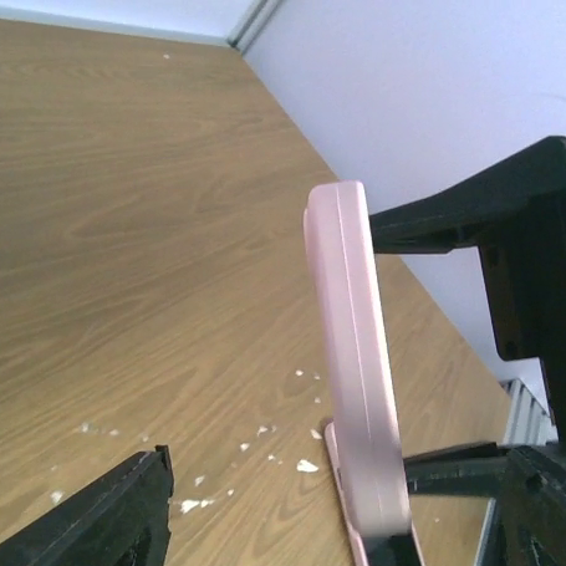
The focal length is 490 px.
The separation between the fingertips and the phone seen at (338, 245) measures 1.8 in.
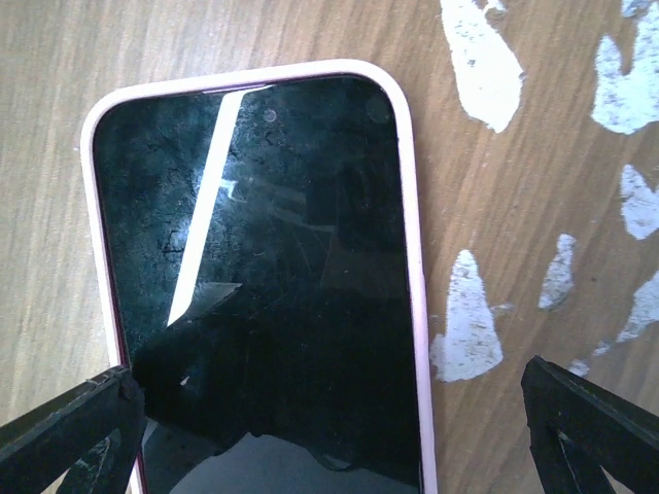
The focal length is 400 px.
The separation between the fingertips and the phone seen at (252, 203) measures 1.9 in.
